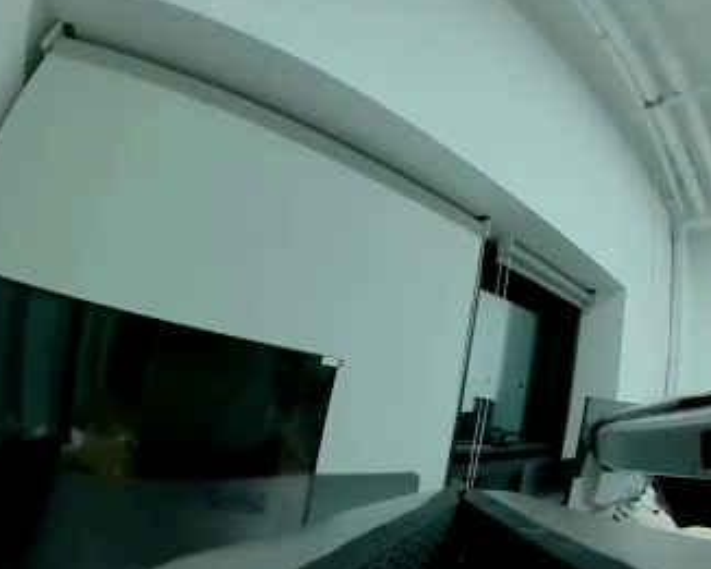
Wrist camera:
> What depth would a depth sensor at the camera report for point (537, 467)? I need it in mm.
736 millimetres
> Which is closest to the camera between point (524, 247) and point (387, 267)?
point (387, 267)
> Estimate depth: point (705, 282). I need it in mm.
1697 millimetres
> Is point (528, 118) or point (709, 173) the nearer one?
point (528, 118)
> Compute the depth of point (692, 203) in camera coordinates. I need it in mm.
1698 millimetres
